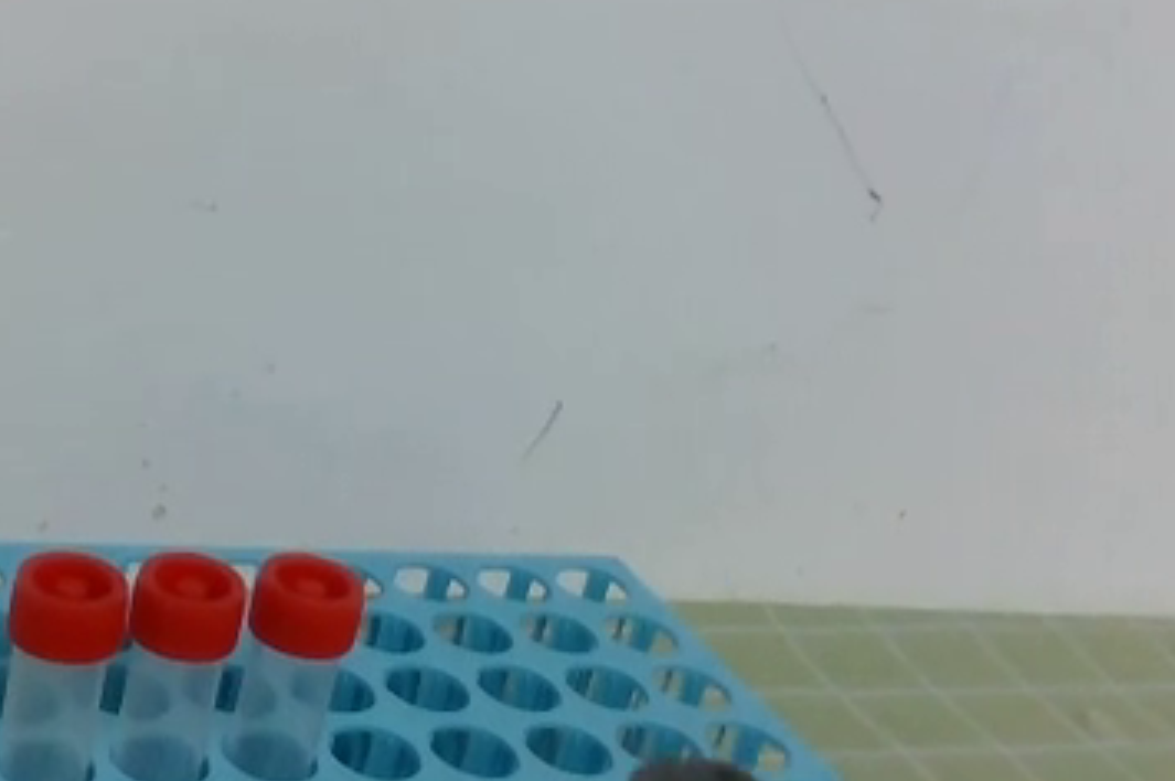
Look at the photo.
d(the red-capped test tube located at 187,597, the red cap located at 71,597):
33 millimeters
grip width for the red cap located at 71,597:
30 millimeters
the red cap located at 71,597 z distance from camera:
522 millimeters
